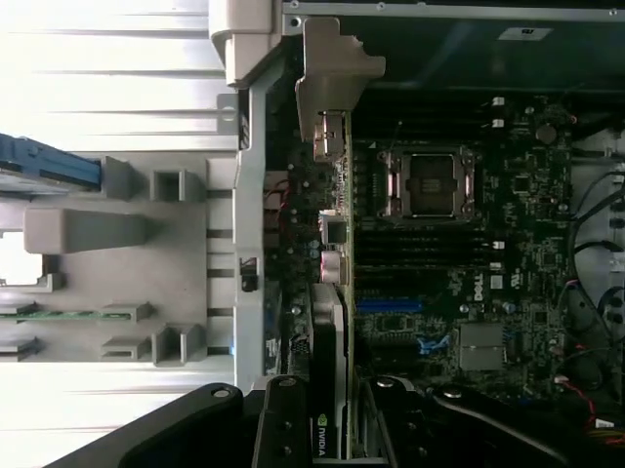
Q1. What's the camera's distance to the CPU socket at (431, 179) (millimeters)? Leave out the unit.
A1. 371

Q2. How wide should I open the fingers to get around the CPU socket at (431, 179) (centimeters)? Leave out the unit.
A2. 8.4

